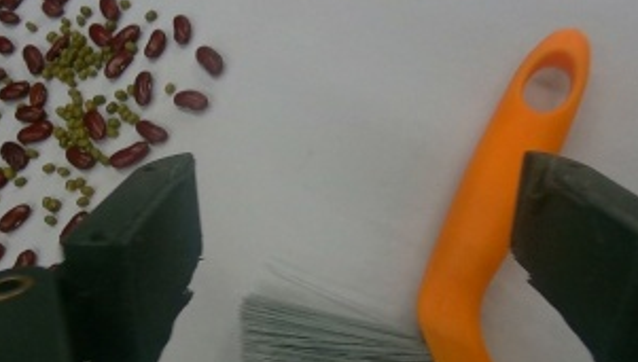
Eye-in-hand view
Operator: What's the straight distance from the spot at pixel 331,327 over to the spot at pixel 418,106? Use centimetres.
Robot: 8.9 cm
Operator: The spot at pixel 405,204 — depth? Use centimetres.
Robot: 16.7 cm
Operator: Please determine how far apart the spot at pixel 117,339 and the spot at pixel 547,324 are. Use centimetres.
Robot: 12.9 cm
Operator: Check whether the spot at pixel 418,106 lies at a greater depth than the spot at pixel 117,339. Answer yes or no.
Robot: Yes
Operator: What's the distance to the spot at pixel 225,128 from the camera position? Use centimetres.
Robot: 19.3 cm
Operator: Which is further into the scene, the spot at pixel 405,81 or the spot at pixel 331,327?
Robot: The spot at pixel 405,81
